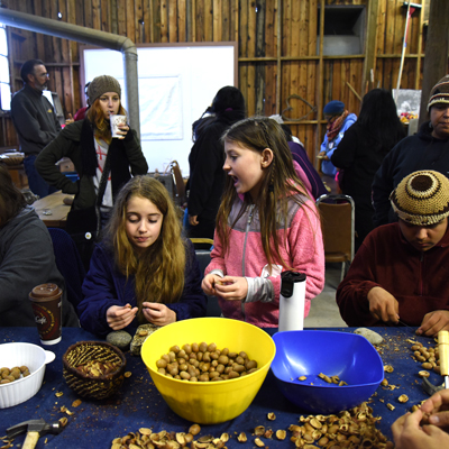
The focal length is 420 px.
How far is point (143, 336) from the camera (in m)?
1.36
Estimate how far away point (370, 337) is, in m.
1.37
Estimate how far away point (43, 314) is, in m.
1.35
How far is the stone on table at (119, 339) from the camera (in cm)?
137.0
